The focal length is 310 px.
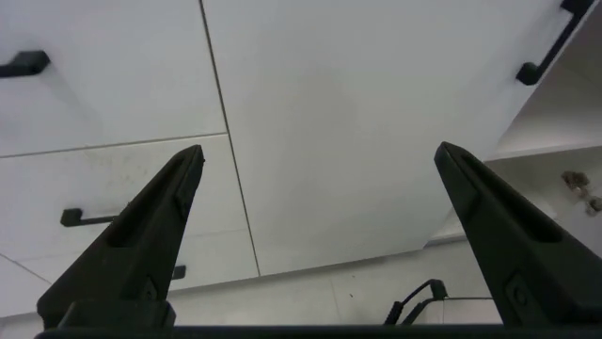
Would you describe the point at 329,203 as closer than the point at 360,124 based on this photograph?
No

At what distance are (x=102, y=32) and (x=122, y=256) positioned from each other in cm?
25.4

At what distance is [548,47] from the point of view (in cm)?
34.1

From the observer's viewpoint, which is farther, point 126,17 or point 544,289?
point 126,17

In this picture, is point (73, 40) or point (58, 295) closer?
point (58, 295)

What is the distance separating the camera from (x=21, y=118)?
0.304 meters

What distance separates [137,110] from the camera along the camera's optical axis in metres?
0.314

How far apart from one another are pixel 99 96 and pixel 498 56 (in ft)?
1.379

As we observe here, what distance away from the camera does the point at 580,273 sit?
0.233ft

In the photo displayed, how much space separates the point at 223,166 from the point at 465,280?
0.705 meters

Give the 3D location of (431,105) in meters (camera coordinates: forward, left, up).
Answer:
(0.378, -0.162, 0.085)

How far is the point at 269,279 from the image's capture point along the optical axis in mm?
770

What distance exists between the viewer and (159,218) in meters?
0.089

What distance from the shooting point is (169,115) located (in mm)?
325

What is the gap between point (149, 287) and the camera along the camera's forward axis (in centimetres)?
8.1

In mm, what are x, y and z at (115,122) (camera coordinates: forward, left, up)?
(321, 192, 55)

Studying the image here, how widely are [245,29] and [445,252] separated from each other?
78.1 centimetres

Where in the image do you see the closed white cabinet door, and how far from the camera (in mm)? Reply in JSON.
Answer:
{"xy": [328, 104], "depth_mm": 347}
